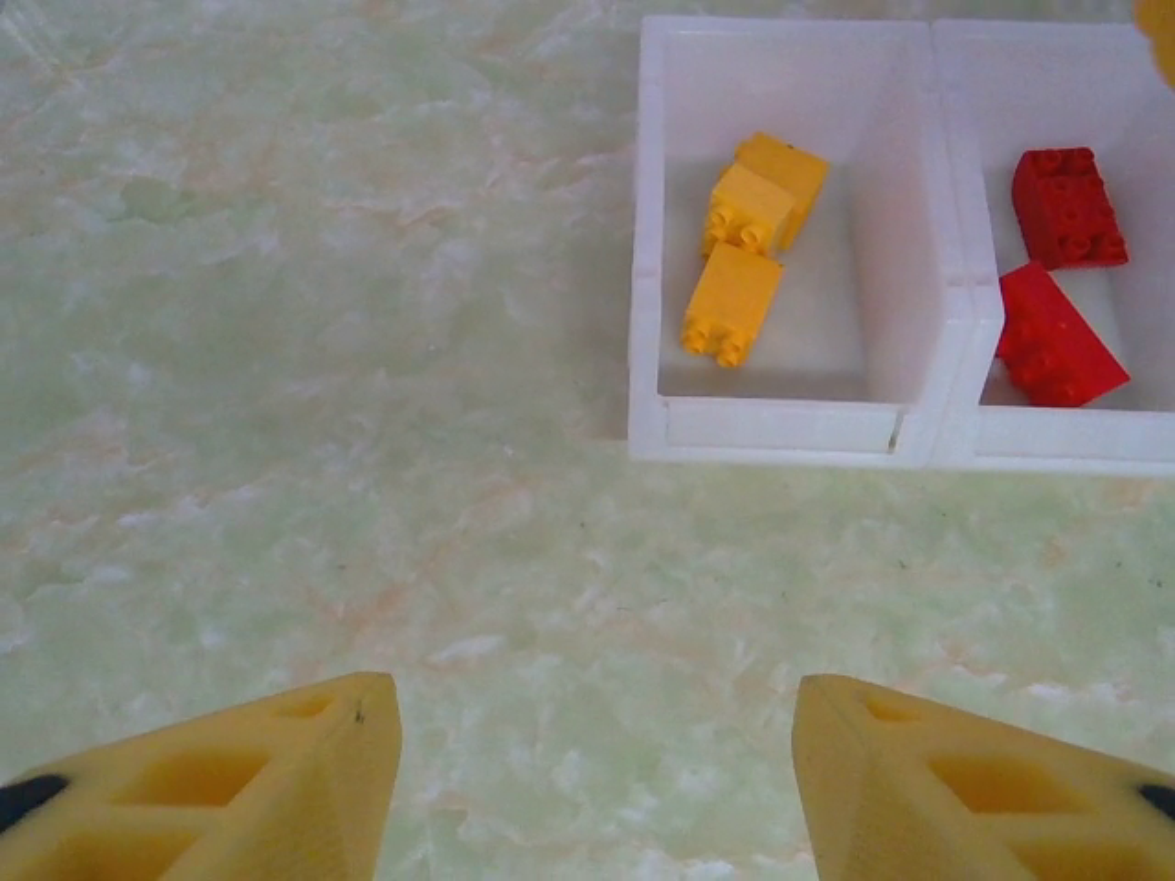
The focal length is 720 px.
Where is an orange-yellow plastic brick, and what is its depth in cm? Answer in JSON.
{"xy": [740, 279], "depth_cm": 31.1}
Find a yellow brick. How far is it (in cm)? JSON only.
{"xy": [748, 215], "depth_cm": 30.4}
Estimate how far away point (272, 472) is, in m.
0.322
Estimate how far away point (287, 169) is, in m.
0.375
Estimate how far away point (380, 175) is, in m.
0.373
